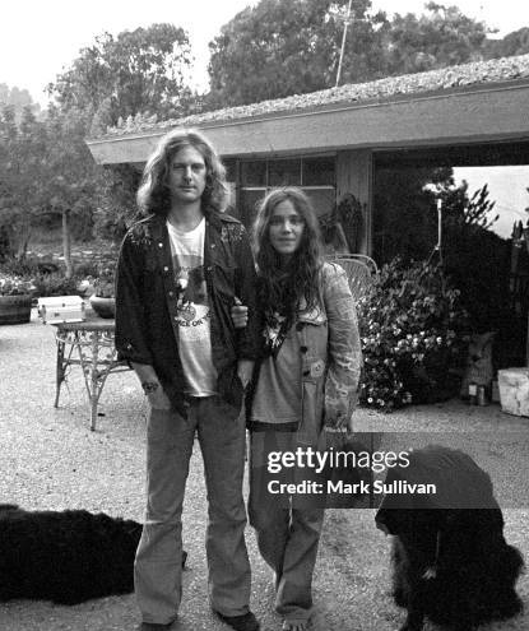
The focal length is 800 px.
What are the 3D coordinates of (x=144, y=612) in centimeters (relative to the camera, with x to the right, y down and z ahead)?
(-44, 108, 288)

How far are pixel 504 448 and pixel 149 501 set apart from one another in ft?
10.8

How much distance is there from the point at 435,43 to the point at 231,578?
42.6 metres

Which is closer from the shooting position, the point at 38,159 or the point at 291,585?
the point at 291,585

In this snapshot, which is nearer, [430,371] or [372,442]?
[372,442]

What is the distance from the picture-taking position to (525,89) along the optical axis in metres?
5.15

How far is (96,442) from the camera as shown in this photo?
554cm

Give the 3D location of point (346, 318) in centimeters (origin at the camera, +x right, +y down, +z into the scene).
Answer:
(29, 1, 289)

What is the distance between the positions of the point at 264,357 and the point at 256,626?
1001 millimetres

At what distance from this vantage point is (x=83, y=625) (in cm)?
299

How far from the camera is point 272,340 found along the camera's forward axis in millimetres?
2895

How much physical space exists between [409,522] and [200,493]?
76.7 inches

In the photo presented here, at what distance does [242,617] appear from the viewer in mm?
2946

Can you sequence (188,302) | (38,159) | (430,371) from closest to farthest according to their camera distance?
(188,302), (430,371), (38,159)

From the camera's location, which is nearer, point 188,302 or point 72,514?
point 188,302

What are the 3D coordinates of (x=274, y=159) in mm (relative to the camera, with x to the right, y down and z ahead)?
(111, -1718, 8922)

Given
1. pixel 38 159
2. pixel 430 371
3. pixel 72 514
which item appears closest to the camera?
pixel 72 514

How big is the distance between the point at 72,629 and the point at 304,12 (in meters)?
43.8

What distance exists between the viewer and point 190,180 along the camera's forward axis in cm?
275

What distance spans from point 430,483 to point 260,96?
3944cm

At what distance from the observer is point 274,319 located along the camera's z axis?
2897 mm

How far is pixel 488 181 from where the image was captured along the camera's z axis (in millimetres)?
7010

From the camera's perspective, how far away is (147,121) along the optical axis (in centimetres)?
2196
